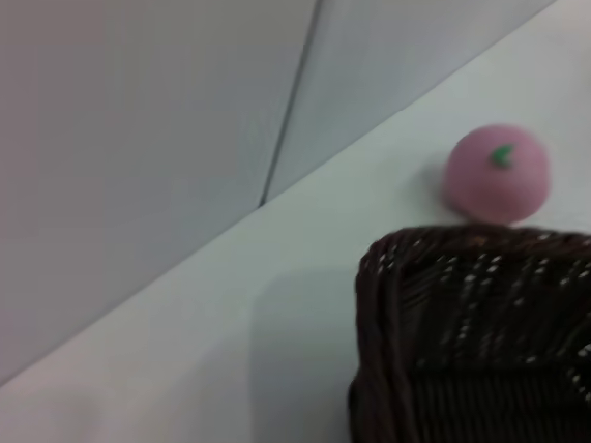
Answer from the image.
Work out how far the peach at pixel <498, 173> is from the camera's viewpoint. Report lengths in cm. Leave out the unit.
40.4
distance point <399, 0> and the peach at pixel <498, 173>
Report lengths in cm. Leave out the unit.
12.6
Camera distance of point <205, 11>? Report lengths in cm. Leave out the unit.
23.1
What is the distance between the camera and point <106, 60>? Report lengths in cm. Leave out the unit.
21.0
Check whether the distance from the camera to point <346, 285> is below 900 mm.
Yes.
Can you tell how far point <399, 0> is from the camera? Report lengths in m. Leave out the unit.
0.358
